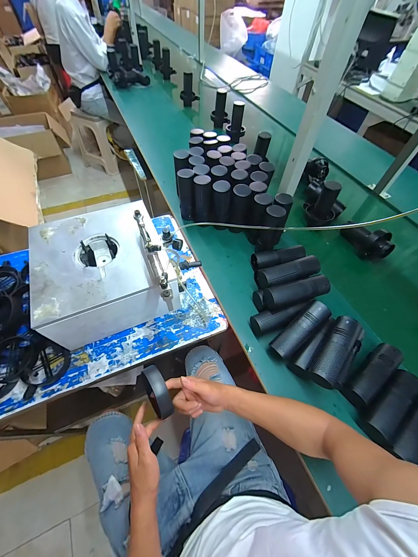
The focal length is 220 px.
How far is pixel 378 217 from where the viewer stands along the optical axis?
0.956 meters

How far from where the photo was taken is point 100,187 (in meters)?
2.067

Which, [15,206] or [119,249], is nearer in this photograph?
[119,249]

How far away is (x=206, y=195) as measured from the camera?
0.690 metres

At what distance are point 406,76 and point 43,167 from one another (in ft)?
9.127

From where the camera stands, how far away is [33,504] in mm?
898

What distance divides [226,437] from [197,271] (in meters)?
0.445

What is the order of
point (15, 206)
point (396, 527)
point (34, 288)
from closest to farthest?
1. point (396, 527)
2. point (34, 288)
3. point (15, 206)

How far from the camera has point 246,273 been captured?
694mm

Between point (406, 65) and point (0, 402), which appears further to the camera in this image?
point (406, 65)

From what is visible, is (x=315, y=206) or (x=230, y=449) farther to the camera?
(x=315, y=206)

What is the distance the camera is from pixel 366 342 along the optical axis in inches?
23.28

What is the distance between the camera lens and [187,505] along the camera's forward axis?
16.68 inches

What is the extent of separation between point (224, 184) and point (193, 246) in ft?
0.717

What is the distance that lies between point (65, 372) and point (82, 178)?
2.123 m

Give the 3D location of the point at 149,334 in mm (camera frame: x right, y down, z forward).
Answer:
(-159, 151, 588)

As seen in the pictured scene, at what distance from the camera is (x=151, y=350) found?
1.850 ft

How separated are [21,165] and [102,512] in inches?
51.76

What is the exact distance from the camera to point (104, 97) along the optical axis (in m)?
1.762

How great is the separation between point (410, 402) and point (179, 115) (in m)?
1.620

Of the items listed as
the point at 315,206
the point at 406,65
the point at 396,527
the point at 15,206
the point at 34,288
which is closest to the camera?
the point at 396,527

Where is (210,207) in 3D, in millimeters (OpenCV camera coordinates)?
(5, -231, 719)

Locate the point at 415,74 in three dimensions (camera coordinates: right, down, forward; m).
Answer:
(1.309, -1.293, 1.392)
